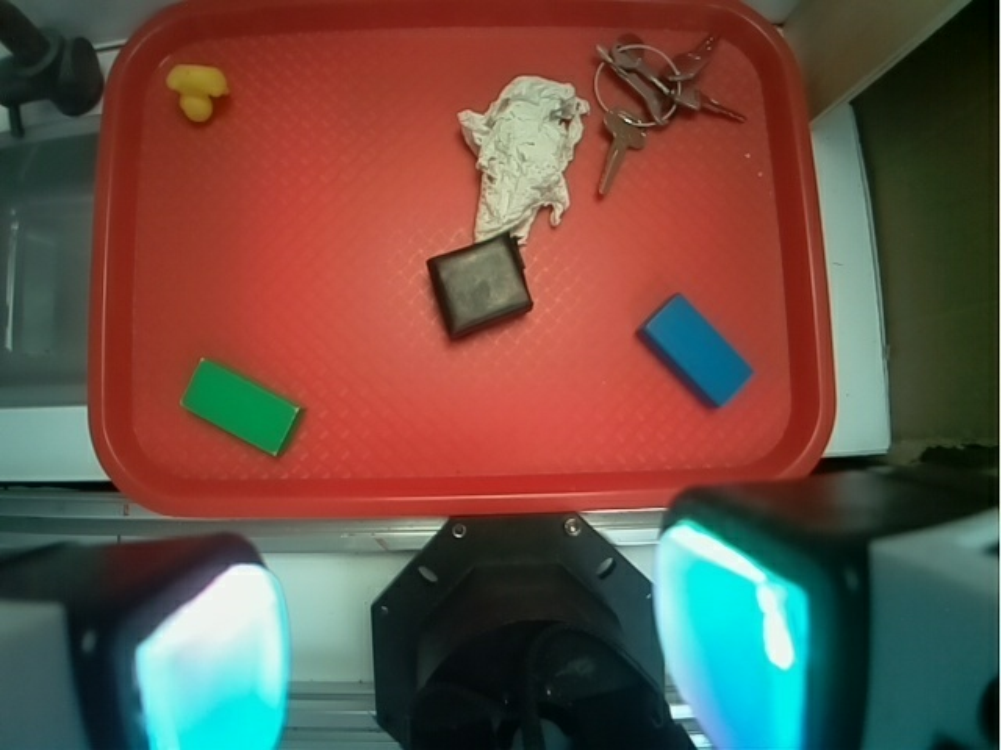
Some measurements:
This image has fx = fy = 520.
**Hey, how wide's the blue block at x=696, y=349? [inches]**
1.3 inches.

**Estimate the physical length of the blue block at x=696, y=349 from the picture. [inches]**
2.4 inches.

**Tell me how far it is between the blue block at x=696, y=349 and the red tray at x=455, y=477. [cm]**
14.5 centimetres.

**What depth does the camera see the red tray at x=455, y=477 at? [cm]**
27.5 centimetres.

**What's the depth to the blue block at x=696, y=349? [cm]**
27.1 centimetres.

